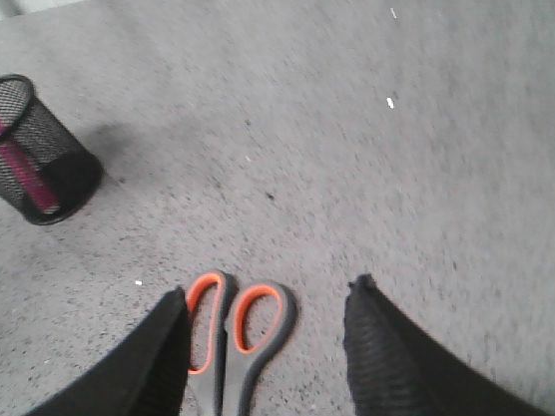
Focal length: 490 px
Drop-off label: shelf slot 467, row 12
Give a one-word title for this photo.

Tabletop

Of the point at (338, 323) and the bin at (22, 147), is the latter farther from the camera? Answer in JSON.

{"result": true}

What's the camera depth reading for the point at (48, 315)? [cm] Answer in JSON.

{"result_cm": 36.8}

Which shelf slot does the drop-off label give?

Slot 467

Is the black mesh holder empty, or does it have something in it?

It has something in it

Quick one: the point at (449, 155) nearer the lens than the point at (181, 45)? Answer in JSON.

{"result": true}

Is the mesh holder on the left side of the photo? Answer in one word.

Yes

